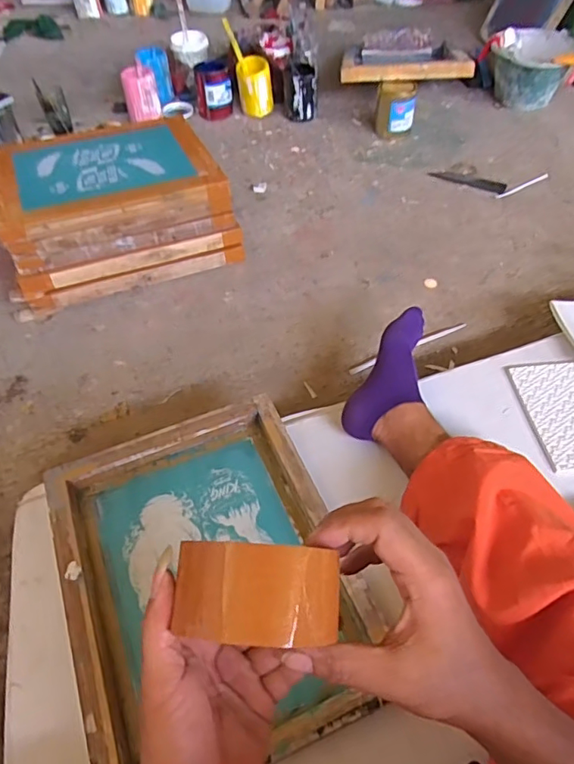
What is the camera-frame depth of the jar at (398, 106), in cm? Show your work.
Edge pixels: (396, 81), (389, 138)
True size parallel to the image plane ≈ 15.9 cm
Size in pixels = √((396 - 389)² + (138 - 81)²) = 57 px
Focal length ≈ 520 px
Depth = focal length × true size / size in pixels = 520 × 15.9 / 57 = 145.1 cm
